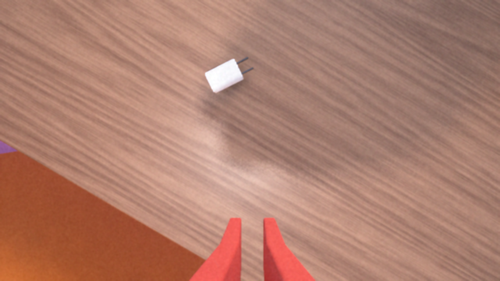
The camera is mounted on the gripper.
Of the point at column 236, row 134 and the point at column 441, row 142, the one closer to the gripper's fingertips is the point at column 236, row 134.
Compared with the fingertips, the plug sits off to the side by 3.0 cm left.
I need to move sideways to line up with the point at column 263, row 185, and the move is 1.3 cm right.
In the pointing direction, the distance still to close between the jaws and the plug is 23.0 cm.
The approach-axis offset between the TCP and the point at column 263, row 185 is 24.8 cm.
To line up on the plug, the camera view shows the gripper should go up.
